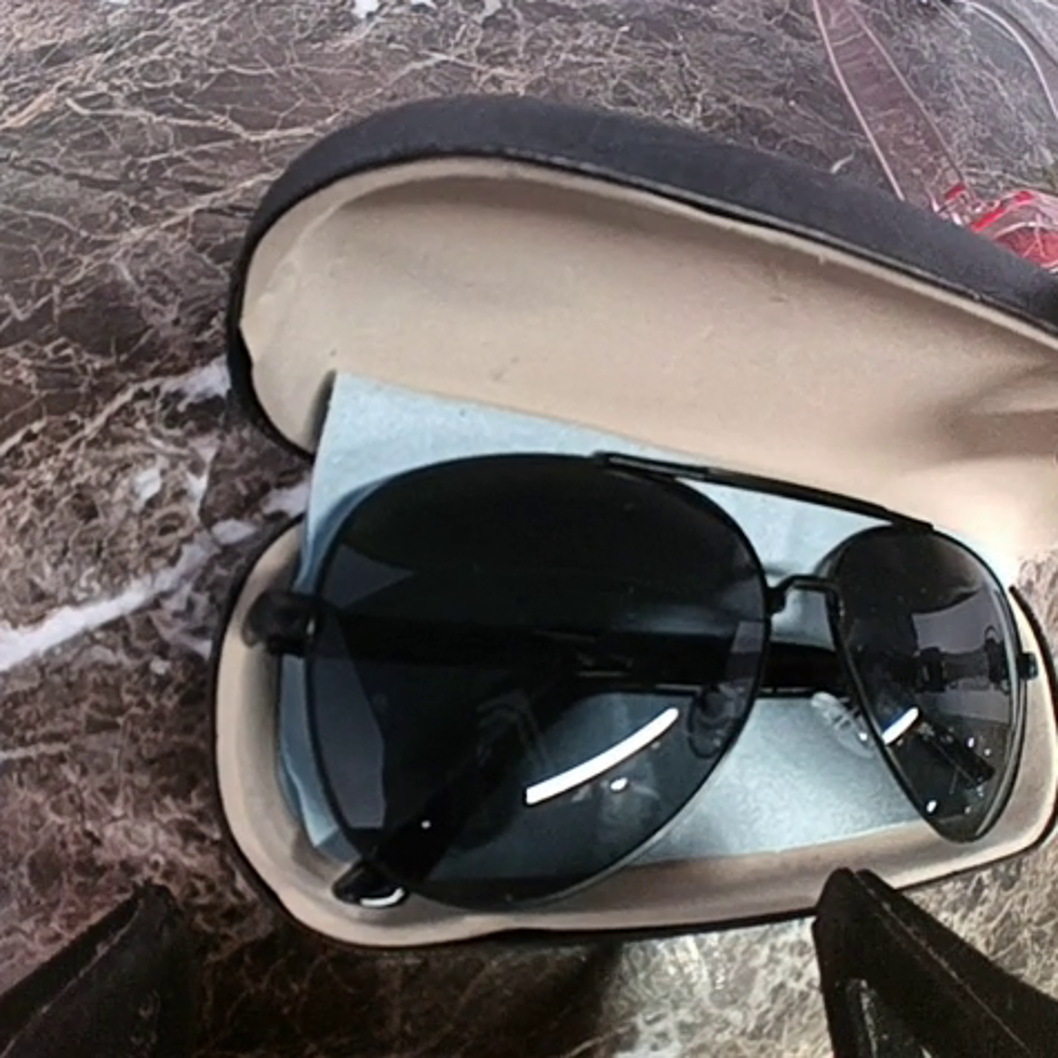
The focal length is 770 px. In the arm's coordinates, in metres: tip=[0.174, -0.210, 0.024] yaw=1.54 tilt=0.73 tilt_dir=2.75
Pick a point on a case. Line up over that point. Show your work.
Case: at (696, 296)
Going straight down, the gripper lands at: (510, 932)
Error right in the picture ≈ 0.010 m
Error up in the picture ≈ 0.071 m
Picture right, in the arm's axes = (cos(yaw), sin(yaw)) = (cos(1.54), sin(1.54)) = (0.031, 1.000)
Picture up, in the arm's axes = (-sin(yaw), cos(yaw)) = (-1.000, 0.031)
Move = error right × picture right + error up × picture up = 0.010 × (0.031, 1.000) + 0.071 × (-1.000, 0.031) = (-0.071, 0.012) m
Goal = tip + move = (0.174, -0.210) + (-0.071, 0.012) = (0.103, -0.198) m
Distance to move = √((-0.071)² + 0.012²) = 0.072 m
Lined up before the move (within 0.02 m)? 0.072 ≥ 0.02, so no
